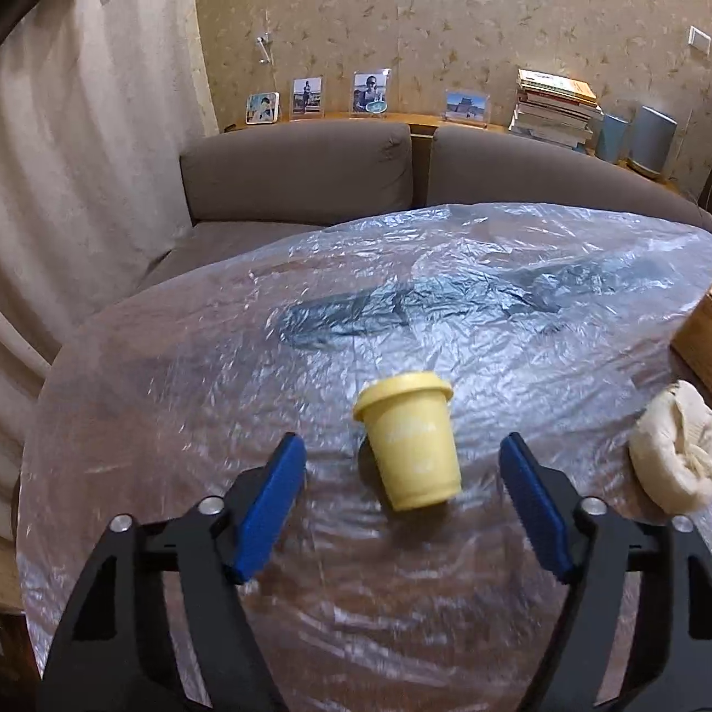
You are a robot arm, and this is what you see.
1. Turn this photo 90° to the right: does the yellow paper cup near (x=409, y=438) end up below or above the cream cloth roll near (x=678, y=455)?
above
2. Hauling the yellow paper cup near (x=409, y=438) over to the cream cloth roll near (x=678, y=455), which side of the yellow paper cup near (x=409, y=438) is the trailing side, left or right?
left
